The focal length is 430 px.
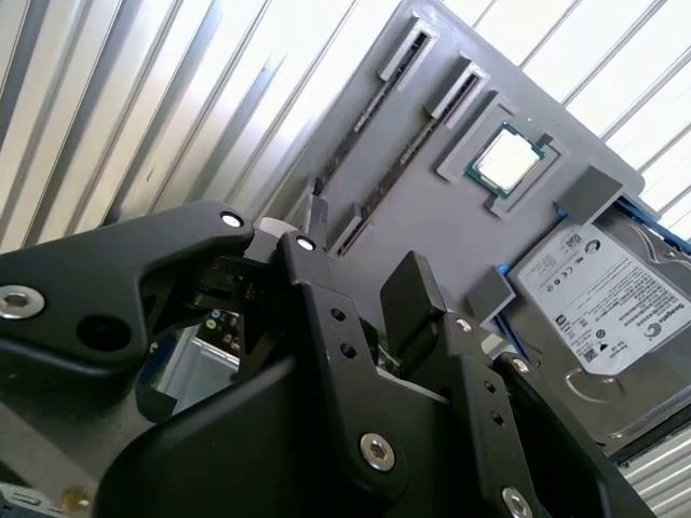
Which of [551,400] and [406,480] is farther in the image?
[551,400]

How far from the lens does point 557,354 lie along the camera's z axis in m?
0.249

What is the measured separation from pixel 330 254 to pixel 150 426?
0.733 feet

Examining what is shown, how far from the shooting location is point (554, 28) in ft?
0.811

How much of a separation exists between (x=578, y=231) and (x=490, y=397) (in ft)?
0.743

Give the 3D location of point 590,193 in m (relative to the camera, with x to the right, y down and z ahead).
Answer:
(0.156, -0.041, 0.269)

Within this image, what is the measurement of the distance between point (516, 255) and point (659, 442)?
14.8 cm

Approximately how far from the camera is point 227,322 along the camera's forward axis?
0.312 metres

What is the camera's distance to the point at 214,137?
274 millimetres

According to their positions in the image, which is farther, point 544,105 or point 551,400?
point 544,105

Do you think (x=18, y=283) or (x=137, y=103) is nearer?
(x=18, y=283)

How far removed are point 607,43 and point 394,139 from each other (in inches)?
5.39

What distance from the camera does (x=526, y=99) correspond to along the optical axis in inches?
10.23

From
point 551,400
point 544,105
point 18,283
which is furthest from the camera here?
point 544,105

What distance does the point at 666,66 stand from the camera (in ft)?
0.851

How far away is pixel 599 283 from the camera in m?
0.246

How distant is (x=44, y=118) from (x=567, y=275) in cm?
34.4

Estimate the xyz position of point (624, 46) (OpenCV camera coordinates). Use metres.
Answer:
(0.168, -0.127, 0.253)

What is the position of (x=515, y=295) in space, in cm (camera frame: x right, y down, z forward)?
(12.1, 2.6, 30.0)

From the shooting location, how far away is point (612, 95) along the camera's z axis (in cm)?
26.6

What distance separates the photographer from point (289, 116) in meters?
0.268

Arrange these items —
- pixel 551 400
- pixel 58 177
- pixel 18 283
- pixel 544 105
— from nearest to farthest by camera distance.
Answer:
pixel 18 283 < pixel 551 400 < pixel 544 105 < pixel 58 177

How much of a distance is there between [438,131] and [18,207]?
0.957 ft
